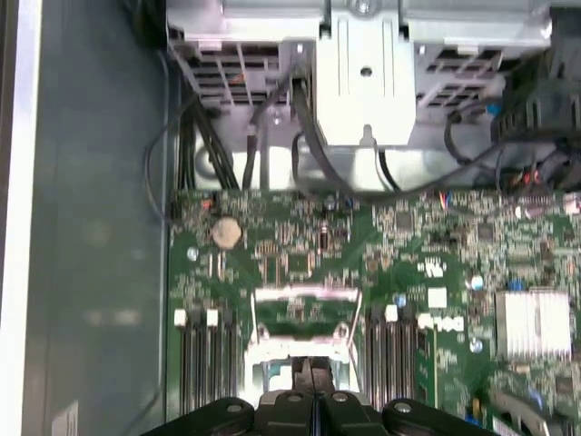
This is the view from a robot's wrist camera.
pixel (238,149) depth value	0.273 m
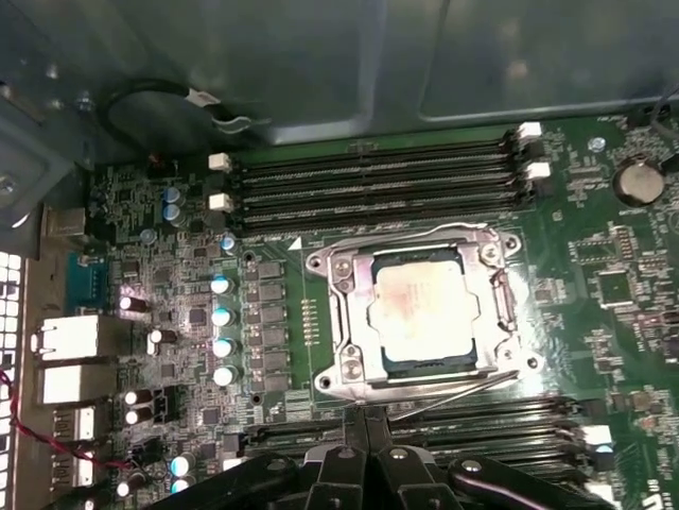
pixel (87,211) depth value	0.190 m
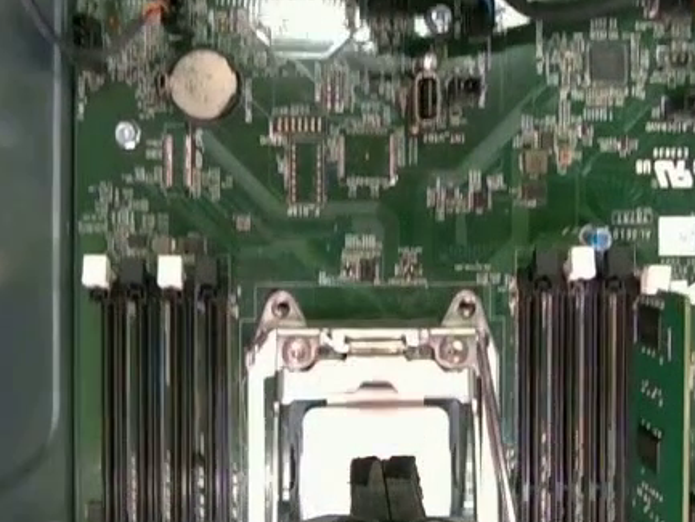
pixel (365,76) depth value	0.193 m
